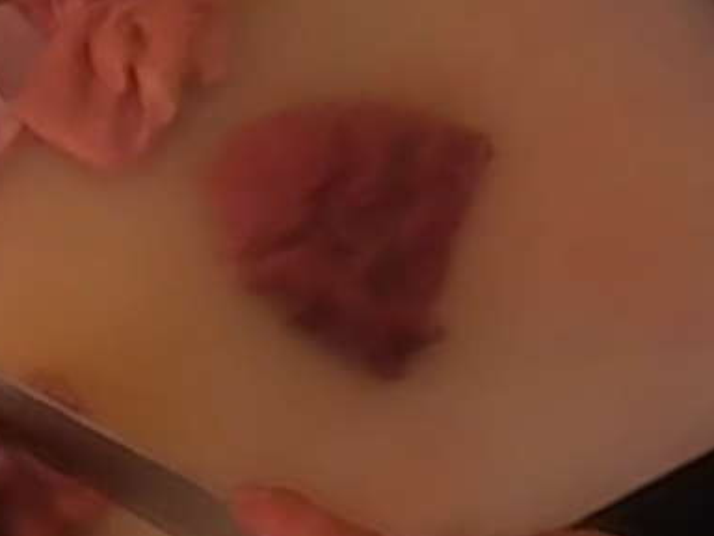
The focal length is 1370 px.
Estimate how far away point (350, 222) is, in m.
0.551
